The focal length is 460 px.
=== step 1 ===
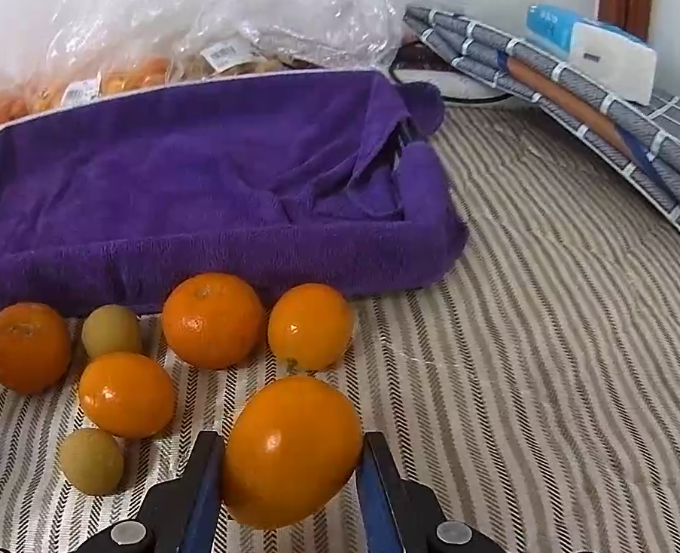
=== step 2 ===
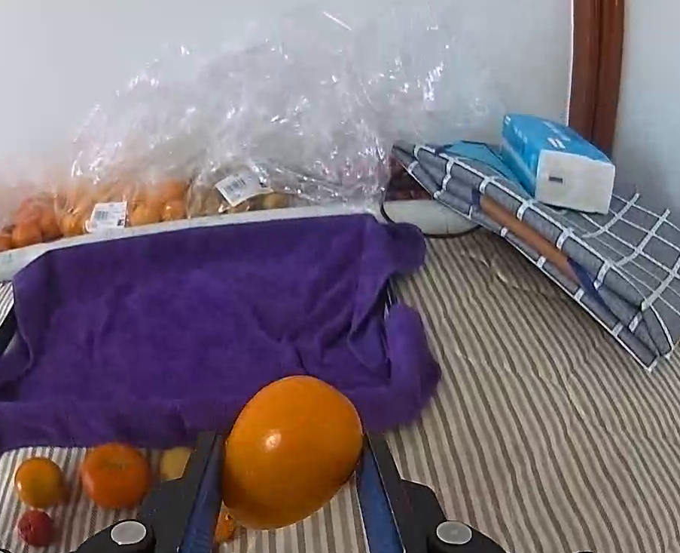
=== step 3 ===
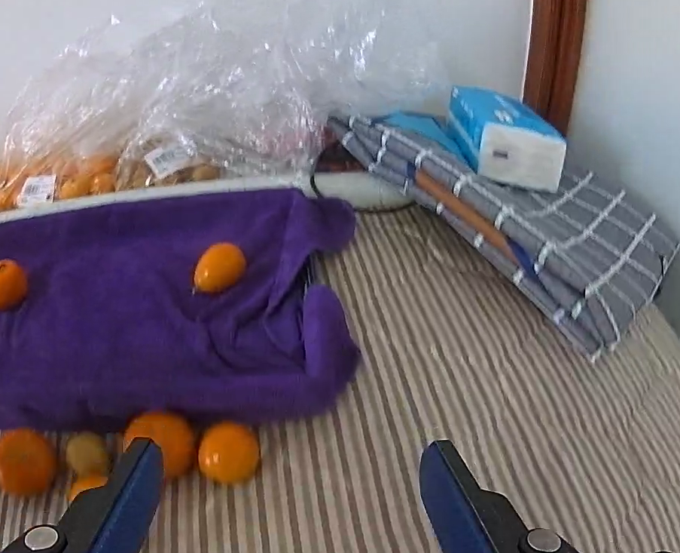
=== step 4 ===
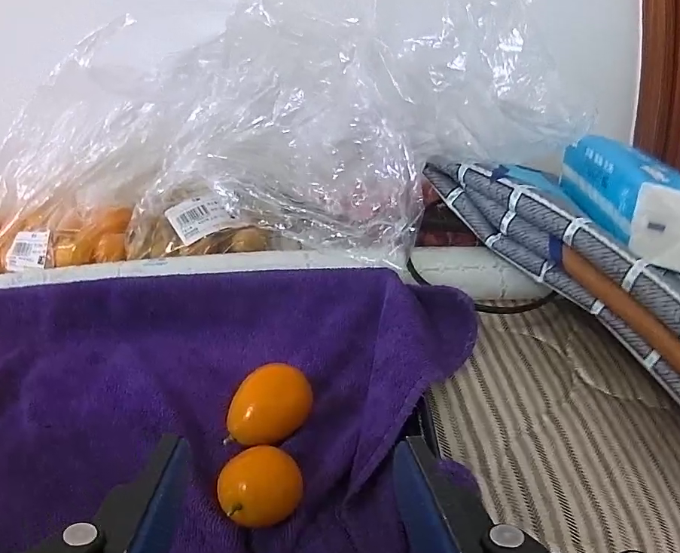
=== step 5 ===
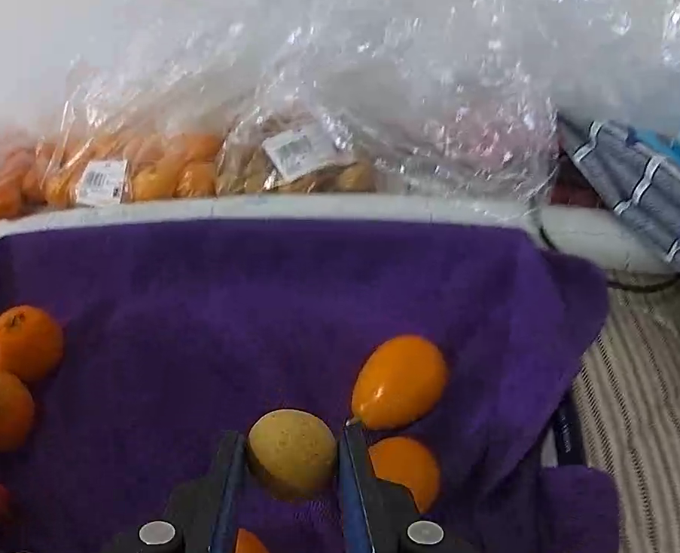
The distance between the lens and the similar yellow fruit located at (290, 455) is 10.8cm.
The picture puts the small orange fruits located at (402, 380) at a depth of 16.9cm.
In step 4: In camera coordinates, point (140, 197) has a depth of 35.4cm.
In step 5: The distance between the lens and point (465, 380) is 19.1cm.
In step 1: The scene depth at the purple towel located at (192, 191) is 26.7cm.
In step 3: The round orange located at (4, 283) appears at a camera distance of 30.0cm.
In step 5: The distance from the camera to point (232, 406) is 18.9cm.
